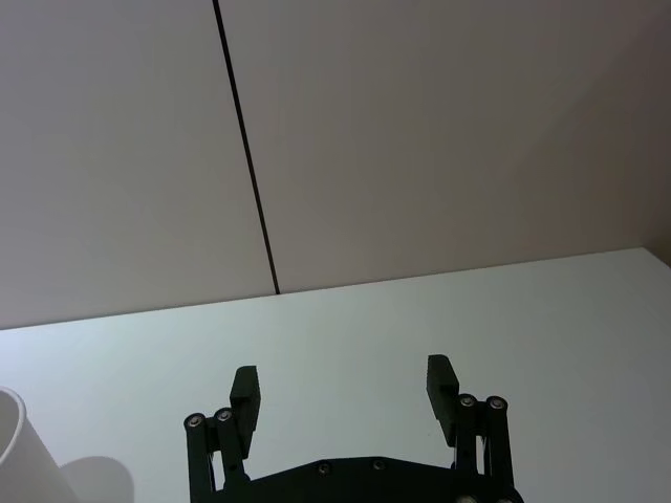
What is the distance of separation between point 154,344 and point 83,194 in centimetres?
16.5

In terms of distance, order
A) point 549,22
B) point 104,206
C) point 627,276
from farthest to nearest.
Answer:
1. point 627,276
2. point 104,206
3. point 549,22

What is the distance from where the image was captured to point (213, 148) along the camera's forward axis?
14.61 inches

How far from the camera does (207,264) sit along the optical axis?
44.3cm

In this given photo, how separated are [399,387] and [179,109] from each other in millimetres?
308

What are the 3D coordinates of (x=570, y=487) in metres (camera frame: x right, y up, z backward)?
(0.169, -0.169, -0.293)

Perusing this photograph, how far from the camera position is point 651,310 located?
416 millimetres

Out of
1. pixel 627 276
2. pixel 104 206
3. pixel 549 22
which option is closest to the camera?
pixel 549 22

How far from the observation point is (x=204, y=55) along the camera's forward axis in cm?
32.7

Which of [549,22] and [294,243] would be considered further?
[294,243]

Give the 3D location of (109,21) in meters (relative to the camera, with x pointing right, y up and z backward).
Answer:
(-0.170, 0.174, -0.309)

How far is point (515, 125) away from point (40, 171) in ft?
1.43

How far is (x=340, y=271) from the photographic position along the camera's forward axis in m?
0.47

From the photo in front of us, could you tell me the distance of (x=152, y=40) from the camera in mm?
318

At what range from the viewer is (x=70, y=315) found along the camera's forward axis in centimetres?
46.6

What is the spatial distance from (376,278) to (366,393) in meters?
0.15

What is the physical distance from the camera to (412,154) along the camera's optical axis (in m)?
0.39

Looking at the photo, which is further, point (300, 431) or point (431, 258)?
point (431, 258)

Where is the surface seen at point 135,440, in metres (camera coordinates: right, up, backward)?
(-0.167, -0.159, -0.344)

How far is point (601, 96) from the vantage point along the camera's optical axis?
1.230 feet

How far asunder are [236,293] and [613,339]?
388 mm

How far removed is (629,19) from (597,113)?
3.03 inches
